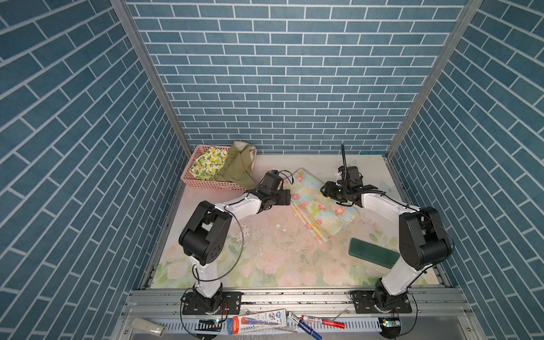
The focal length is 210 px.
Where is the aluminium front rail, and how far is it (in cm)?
(444, 315), 77.5 cm
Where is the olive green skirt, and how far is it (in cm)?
(237, 167), 107.5 cm
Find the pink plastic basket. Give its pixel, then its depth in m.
(221, 167), 1.147 m
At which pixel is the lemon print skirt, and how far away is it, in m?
(203, 163), 1.145 m
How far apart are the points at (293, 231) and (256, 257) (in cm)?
19.3
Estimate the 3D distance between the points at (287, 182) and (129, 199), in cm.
59.0
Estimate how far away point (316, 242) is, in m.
0.903
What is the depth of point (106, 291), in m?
0.668
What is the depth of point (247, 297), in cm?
77.3
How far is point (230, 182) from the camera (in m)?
1.016
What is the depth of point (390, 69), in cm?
90.3
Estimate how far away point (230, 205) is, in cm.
57.3
